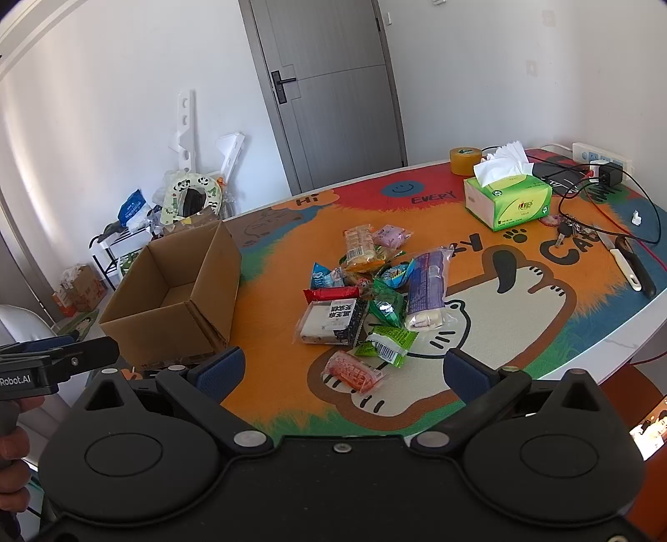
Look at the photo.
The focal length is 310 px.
Prompt: Moving straight at a fixed speed, which of the tape roll or the red packet seen at (352, 371) would take the camera fewer seconds to touch?
Response: The red packet

Prompt: Would sliding the tape roll leftward in the image start closing the horizontal gap to the red packet seen at (352, 371)?
Response: Yes

Prompt: From the middle of the image, which direction, right or left, should a sideways sweep go so that it meets the tape roll on its way to the border?
Response: Right

Prompt: Were the two exactly the same model, which would appear tinier in this gripper's view, the red packet seen at (352, 371) or the tape roll?
Response: The tape roll

